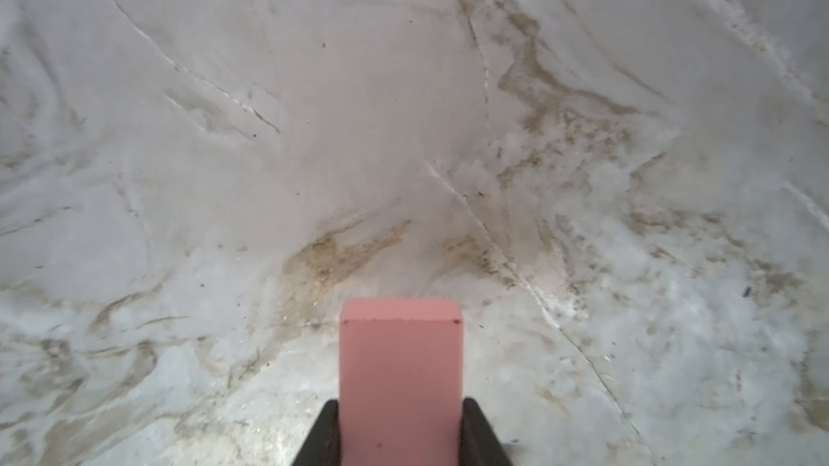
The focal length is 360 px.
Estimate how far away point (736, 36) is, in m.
0.15
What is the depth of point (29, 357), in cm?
14.5
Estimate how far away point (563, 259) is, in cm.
15.4
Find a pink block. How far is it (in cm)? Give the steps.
Location: (399, 338)
Endpoints: (339, 416), (460, 418)
Apparent size = √((460 − 339)² + (418 − 416)²) = 121 px
Physical size ≈ 2.9 cm
Distance = focal length × physical size ÷ apparent size = 360 × 2.9 ÷ 121 = 8.6 cm
